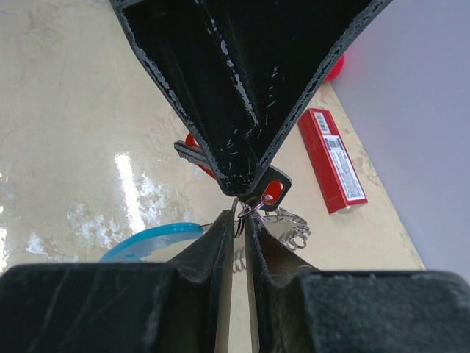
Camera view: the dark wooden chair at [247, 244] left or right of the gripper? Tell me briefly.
The camera can't see the dark wooden chair from here.
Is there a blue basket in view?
no
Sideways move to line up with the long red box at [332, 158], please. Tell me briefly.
Roughly 152 mm to the right for the long red box at [332, 158].
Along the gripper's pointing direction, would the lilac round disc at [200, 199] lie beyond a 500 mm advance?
I can't see the lilac round disc here.
